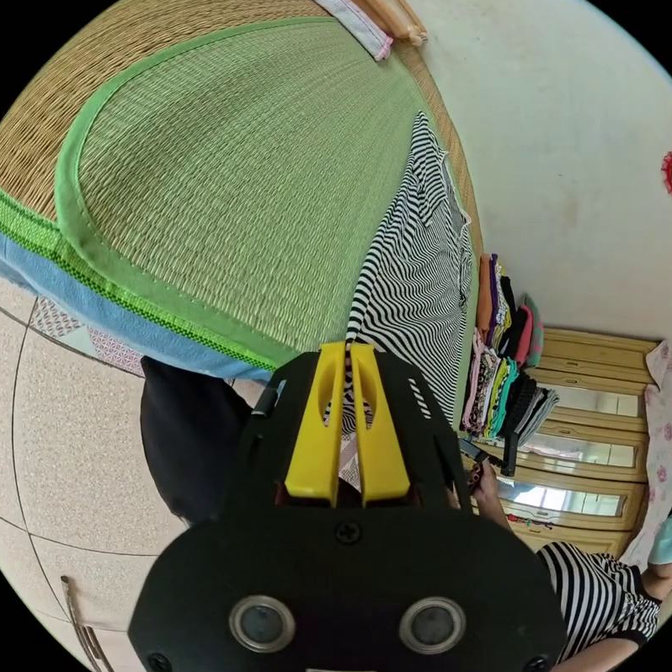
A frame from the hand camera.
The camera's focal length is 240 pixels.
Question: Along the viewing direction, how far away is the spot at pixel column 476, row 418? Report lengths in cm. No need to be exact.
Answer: 101 cm

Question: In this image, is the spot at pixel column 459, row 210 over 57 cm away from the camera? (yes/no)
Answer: yes

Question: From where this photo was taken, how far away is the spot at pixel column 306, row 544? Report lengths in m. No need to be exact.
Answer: 0.04 m

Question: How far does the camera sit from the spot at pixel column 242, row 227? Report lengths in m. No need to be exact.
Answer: 0.16 m

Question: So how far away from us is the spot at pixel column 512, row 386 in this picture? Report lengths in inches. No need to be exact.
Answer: 52 in

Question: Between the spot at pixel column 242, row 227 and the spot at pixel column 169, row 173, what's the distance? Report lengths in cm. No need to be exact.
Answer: 7 cm

